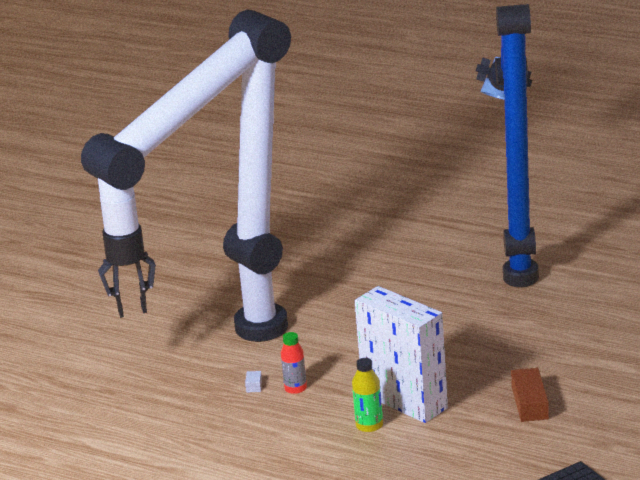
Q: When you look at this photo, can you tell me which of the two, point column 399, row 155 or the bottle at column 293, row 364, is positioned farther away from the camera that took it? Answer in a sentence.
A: I think point column 399, row 155.
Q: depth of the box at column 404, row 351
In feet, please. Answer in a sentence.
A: The box at column 404, row 351 sits about 12.3 feet away.
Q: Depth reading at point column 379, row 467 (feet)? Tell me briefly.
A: 12.1 feet or so.
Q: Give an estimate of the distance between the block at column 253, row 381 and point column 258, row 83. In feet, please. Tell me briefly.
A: Around 1.9 feet.
